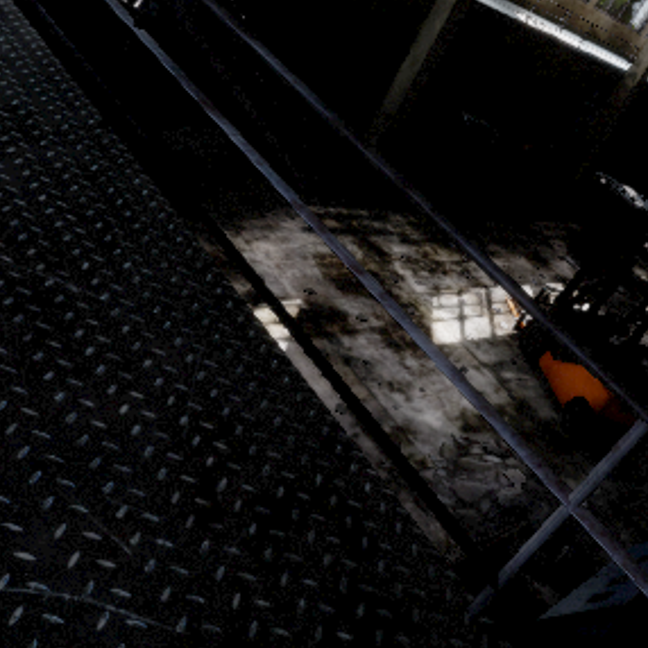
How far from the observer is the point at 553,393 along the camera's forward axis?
11692 mm

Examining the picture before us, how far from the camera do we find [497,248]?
15797 mm

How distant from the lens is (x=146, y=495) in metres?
1.58

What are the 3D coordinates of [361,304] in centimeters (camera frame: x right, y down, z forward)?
(63, -31, 1113)

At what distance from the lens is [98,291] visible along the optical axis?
2.02 meters

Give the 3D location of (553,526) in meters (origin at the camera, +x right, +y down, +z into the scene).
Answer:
(0.49, 0.43, 1.52)

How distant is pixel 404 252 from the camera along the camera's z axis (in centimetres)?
1335

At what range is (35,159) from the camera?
2.39m

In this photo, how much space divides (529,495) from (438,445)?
1.30m

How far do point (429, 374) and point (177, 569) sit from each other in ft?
30.0

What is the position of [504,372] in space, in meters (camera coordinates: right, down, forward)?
(2.94, 0.77, 11.47)

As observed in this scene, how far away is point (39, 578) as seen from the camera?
52.9 inches

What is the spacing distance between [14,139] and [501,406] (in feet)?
30.1

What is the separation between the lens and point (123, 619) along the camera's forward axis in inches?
53.1

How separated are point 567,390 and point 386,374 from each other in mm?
3130

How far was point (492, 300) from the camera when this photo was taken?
13491mm

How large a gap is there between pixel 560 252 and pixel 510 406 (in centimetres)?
814
